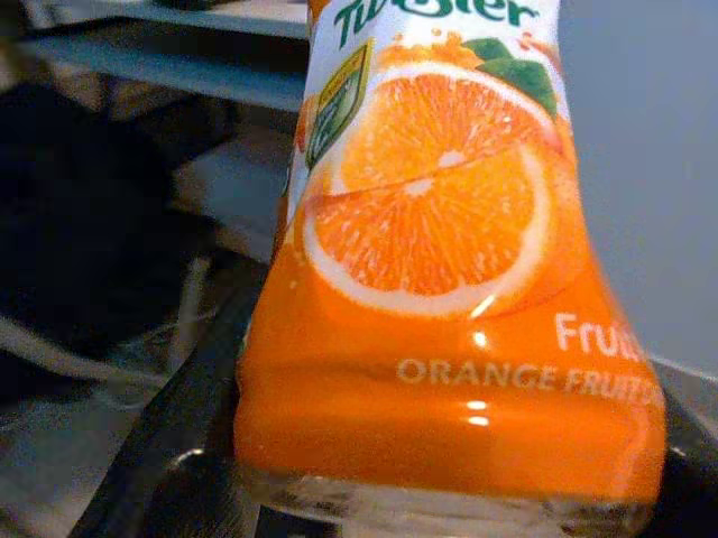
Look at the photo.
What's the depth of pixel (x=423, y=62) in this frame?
It's 6.5 cm away.
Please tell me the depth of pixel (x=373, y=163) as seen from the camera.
Depth: 6.1 cm.
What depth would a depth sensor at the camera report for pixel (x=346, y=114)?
6.6 cm from the camera.
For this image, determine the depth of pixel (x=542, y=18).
It's 7.1 cm away.
